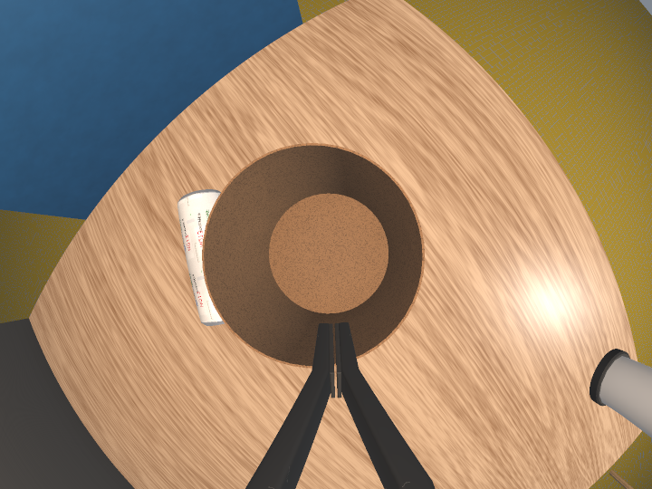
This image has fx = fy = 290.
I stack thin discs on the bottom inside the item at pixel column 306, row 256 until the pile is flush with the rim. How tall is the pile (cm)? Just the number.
13.7
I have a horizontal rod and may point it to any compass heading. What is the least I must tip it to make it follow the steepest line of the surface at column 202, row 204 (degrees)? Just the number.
29
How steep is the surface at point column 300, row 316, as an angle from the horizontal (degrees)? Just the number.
89
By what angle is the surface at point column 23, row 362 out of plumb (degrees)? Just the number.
0
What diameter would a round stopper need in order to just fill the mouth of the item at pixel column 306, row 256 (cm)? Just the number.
12.8
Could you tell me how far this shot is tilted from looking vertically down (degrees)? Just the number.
5
